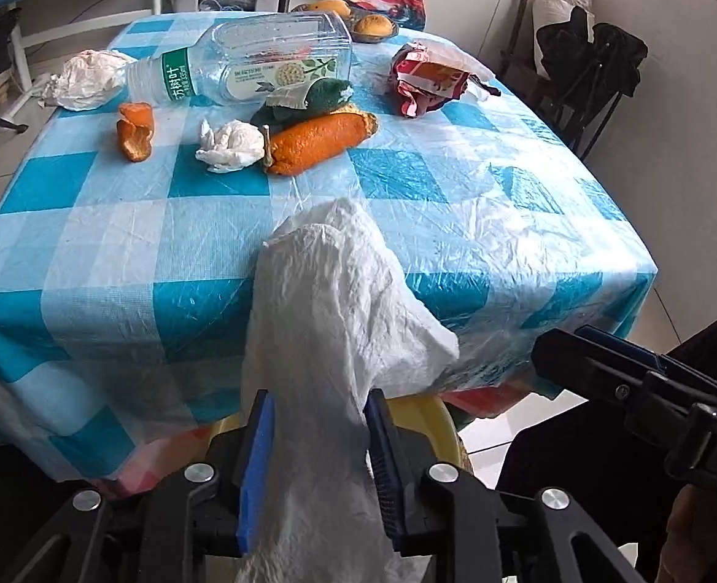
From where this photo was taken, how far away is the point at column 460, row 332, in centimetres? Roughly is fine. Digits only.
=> 22
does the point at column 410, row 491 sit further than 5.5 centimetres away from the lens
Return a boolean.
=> true
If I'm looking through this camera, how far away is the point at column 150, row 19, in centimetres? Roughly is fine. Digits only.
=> 36
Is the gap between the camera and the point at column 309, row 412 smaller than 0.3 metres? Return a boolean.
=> true
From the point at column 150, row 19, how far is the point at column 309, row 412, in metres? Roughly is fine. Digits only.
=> 0.54
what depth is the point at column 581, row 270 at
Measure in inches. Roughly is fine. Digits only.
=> 9
